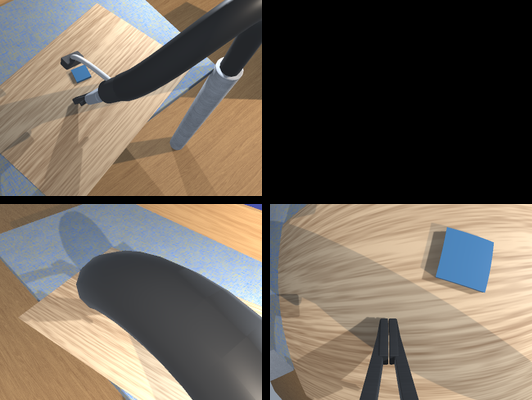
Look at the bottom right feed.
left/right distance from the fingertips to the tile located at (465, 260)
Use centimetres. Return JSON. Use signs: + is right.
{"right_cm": 6.8}
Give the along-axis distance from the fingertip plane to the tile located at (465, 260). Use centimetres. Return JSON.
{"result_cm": 1.3}
